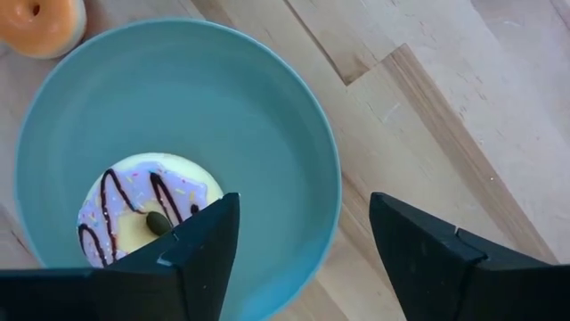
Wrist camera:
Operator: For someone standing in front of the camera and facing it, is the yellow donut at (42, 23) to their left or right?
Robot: Right.
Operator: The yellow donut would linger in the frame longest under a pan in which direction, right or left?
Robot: Left.
